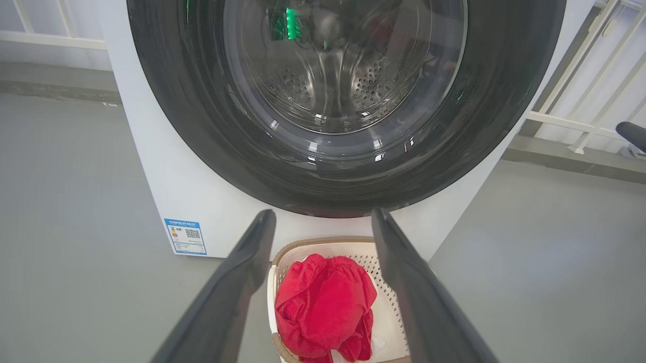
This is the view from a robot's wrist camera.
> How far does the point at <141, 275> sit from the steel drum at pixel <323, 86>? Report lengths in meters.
roughly 0.567 m
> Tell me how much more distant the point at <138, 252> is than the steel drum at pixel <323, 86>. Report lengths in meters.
roughly 0.203 m
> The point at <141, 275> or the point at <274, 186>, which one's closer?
the point at <274, 186>
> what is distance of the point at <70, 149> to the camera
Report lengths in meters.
roughly 0.838 m
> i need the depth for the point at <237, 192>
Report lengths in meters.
roughly 0.452 m
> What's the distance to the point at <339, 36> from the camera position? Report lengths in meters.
roughly 0.327 m
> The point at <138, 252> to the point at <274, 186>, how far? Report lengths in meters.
roughly 0.444 m
